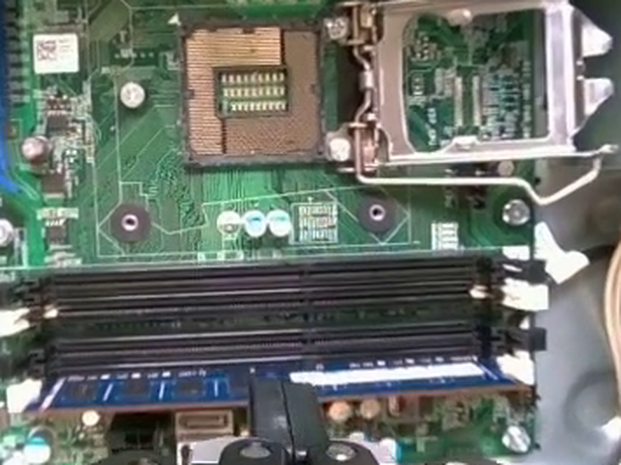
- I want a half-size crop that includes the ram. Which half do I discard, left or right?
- right
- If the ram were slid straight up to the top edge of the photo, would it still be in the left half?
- yes
